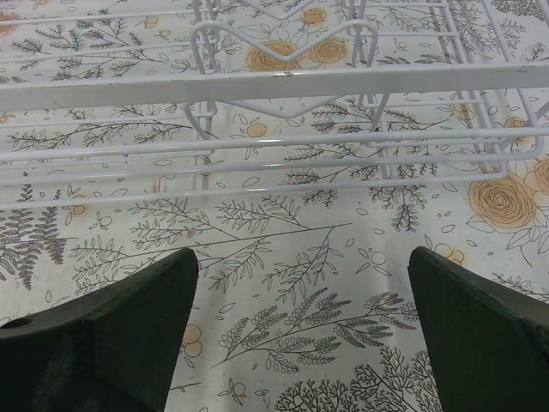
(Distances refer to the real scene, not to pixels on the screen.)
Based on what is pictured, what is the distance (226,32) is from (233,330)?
22.2 cm

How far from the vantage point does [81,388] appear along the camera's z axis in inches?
3.00

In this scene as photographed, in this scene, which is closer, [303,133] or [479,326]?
[479,326]

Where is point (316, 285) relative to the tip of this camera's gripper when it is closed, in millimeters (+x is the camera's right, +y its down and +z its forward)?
(11, 22, 48)

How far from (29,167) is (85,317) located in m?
0.204

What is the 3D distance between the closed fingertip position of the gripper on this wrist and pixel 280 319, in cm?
5.7

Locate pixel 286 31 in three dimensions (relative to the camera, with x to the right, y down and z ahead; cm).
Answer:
(0.9, -13.4, 28.7)

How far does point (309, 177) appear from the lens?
0.227 meters

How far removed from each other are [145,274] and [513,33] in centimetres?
31.1

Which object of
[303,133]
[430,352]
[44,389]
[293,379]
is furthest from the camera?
[303,133]

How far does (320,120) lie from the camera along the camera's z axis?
9.66 inches

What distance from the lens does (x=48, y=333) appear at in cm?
7.0

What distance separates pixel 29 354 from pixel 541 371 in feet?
0.288

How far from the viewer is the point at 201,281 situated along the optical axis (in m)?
0.203

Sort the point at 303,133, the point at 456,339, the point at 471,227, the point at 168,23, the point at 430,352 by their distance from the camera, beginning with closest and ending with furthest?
the point at 456,339, the point at 430,352, the point at 471,227, the point at 303,133, the point at 168,23

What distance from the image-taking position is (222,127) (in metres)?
0.249

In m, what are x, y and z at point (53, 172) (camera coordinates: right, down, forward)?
(-0.138, -0.021, 0.243)

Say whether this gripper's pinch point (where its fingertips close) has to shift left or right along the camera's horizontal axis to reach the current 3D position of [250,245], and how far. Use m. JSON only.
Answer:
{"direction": "left", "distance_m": 0.024}

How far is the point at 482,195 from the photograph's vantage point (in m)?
0.212

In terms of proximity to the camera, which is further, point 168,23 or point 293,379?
point 168,23

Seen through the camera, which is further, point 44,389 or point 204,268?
point 204,268

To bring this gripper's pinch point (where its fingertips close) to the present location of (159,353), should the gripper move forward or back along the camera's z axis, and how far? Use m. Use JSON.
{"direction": "back", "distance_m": 0.035}

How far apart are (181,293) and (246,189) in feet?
0.335

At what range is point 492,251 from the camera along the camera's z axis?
0.643 feet

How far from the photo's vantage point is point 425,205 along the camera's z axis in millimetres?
212

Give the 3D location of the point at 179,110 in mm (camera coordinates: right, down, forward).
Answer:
(-64, -65, 258)

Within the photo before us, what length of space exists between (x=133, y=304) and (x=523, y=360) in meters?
0.090
